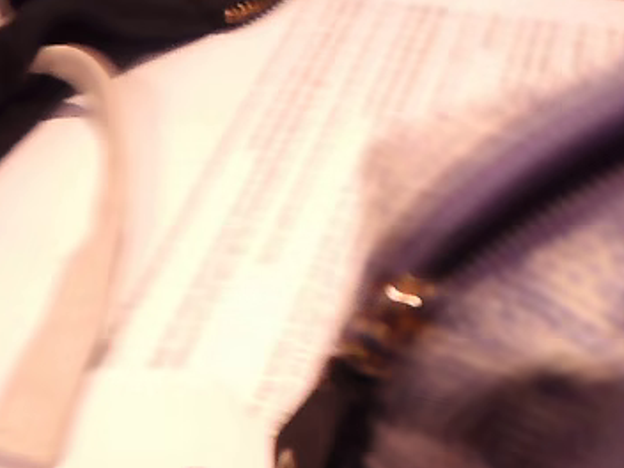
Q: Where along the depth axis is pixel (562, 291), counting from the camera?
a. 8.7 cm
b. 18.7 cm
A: a
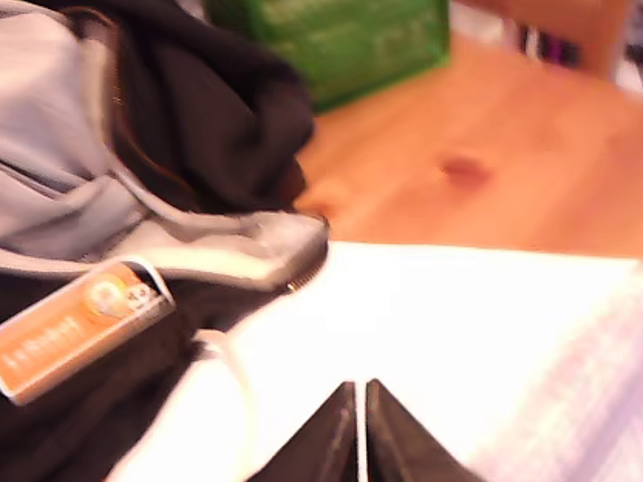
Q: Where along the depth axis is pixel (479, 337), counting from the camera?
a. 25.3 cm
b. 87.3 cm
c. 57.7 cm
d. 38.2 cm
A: d
